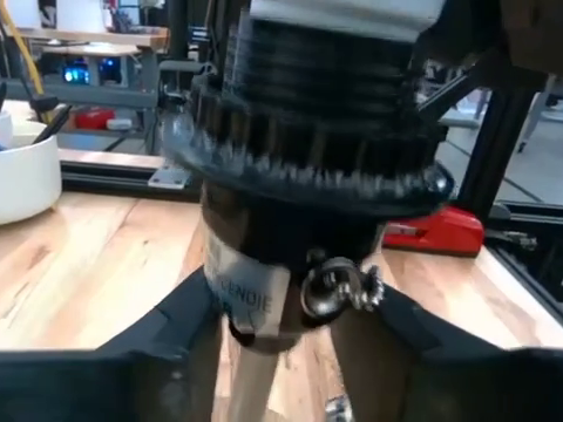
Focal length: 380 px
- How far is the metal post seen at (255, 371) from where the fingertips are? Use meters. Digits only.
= 0.027
